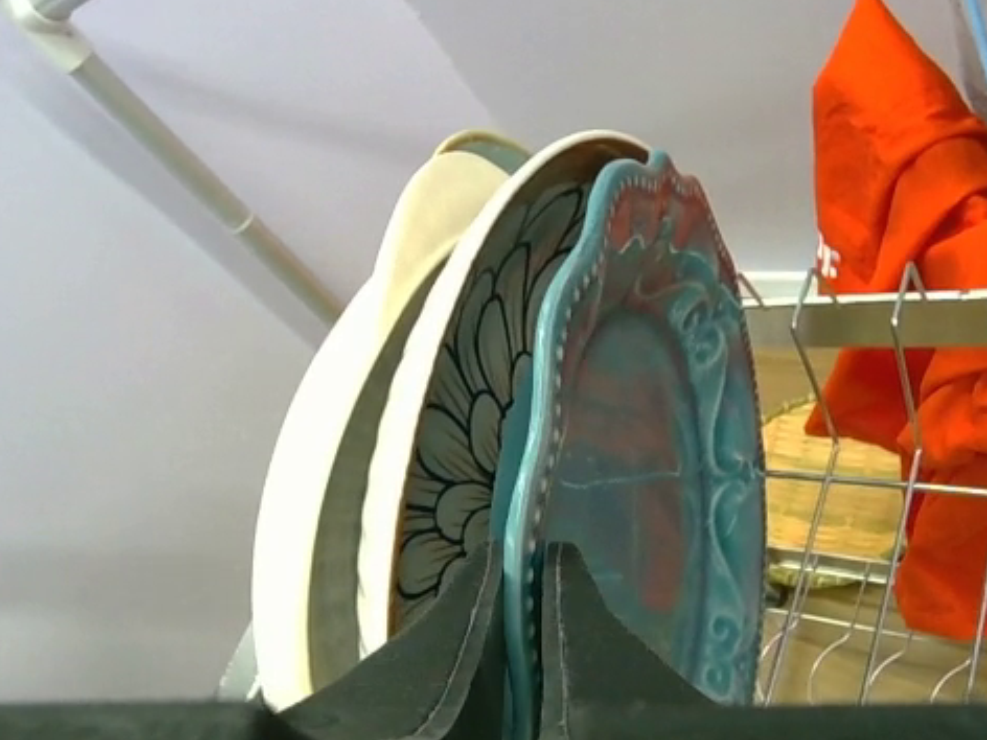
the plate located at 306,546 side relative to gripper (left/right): left
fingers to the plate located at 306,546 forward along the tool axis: 1.4 centimeters
